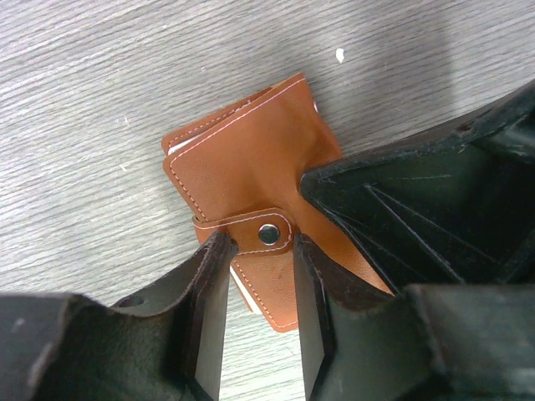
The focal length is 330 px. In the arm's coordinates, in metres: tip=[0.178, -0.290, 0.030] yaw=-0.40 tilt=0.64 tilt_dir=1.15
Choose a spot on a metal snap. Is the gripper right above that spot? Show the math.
Metal snap: pixel (268, 233)
Where the gripper would land: (260, 242)
Gap right in the picture ≈ 0.003 m
Gap up in the picture ≈ 0.005 m
Picture right, in the arm's axes = (cos(yaw), sin(yaw)) = (cos(-0.40), sin(-0.40)) = (0.921, -0.389)
Picture up, in the arm's axes = (-sin(yaw), cos(yaw)) = (0.389, 0.921)
Move = gap right × picture right + gap up × picture up = 0.003 × (0.921, -0.389) + 0.005 × (0.389, 0.921) = (0.005, 0.003) m
Target = tip + move = (0.178, -0.290) + (0.005, 0.003) = (0.183, -0.287) m
Distance to move = √(0.005² + 0.003²) = 0.006 m
Lined up (within 0.02 m)? 0.006 < 0.02, so yes
